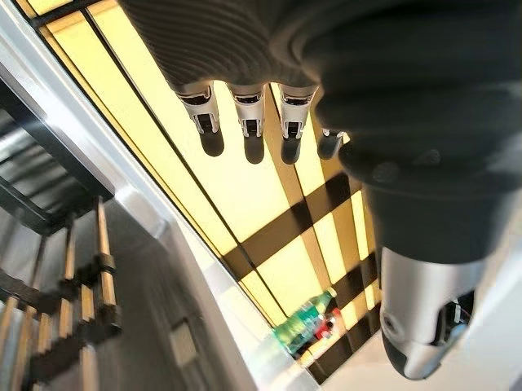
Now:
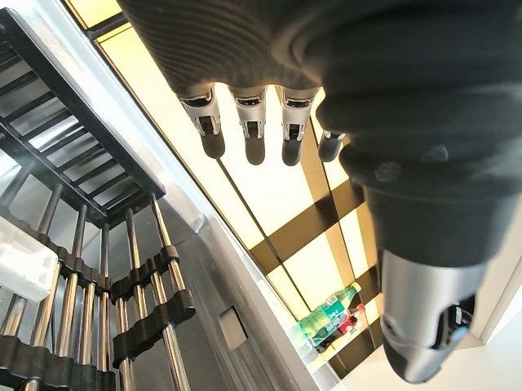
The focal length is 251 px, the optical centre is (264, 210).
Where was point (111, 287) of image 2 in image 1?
[39, 300]
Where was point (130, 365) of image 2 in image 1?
[43, 389]
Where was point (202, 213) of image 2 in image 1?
[163, 218]
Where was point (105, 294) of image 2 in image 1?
[30, 308]
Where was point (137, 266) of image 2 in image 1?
[69, 277]
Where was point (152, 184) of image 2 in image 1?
[100, 186]
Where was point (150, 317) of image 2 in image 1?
[72, 335]
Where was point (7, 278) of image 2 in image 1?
out of view
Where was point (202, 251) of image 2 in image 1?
[160, 258]
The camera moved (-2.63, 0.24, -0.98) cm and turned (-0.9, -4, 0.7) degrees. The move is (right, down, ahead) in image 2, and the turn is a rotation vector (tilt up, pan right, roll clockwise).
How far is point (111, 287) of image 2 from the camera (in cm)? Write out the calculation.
Same point in image 1: (39, 300)
Lens distortion: small
Without the rotation = (39, 300) rotated by (0.9, 4, -0.7) degrees = (71, 293)
Parallax in x = 71 − 111 = -40 px
Pixels from centre = 71 − 264 = -193 px
Depth = (focal length × move right − pixels from centre × move ahead) ÷ parallax = (251 × (-2.63) − (-193) × (-0.98)) ÷ (-40) = (-660.13 − 189.14) ÷ (-40) = -849.27 ÷ (-40) = 21.2 cm
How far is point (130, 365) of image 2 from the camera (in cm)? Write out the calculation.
Same point in image 1: (43, 389)
Lens distortion: small
Without the rotation = (43, 389) rotated by (0.9, 4, -0.7) degrees = (76, 376)
Parallax in x = 76 − 130 = -54 px
Pixels from centre = 76 − 264 = -188 px
Depth = (focal length × move right − pixels from centre × move ahead) ÷ parallax = (251 × (-2.63) − (-188) × (-0.98)) ÷ (-54) = (-660.13 − 184.24) ÷ (-54) = -844.37 ÷ (-54) = 15.6 cm
